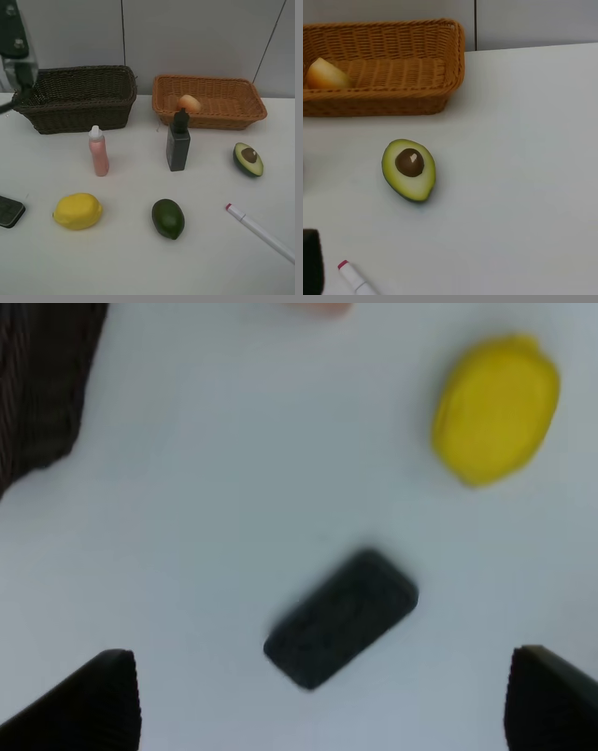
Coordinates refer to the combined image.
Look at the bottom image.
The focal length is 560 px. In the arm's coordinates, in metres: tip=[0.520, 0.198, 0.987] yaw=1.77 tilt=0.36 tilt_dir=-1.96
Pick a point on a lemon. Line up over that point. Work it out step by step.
Lemon: at (495, 407)
Where the gripper would land: (425, 501)
Error right in the image ≈ 0.036 m
Error up in the image ≈ 0.056 m
Image right, in the arm's axes = (cos(yaw), sin(yaw)) = (cos(1.77), sin(1.77)) = (-0.198, 0.980)
Image up, in the arm's axes = (-sin(yaw), cos(yaw)) = (-0.980, -0.198)
Move = error right · image right + error up · image up = 0.036 · (-0.198, 0.980) + 0.056 · (-0.980, -0.198) = (-0.062, 0.024) m
Target = tip + move = (0.520, 0.198) + (-0.062, 0.024) = (0.458, 0.222) m
Length of the move = √((-0.062)² + 0.024²) = 0.066 m
Lined up already (within 0.02 m)? 0.066 ≥ 0.02, so no
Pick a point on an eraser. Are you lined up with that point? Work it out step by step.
Eraser: at (341, 617)
Where the gripper would land: (425, 501)
Error right in the image ≈ -0.052 m
Error up in the image ≈ -0.080 m
Image right, in the arm's axes = (cos(yaw), sin(yaw)) = (cos(1.77), sin(1.77)) = (-0.198, 0.980)
Image up, in the arm's axes = (-sin(yaw), cos(yaw)) = (-0.980, -0.198)
Move = error right · image right + error up · image up = -0.052 · (-0.198, 0.980) + (-0.080) · (-0.980, -0.198) = (0.089, -0.035) m
Target = tip + move = (0.520, 0.198) + (0.089, -0.035) = (0.609, 0.163) m
Length of the move = √(0.089² + (-0.035)²) = 0.096 m
Lined up (within 0.02 m)? 0.096 ≥ 0.02, so no
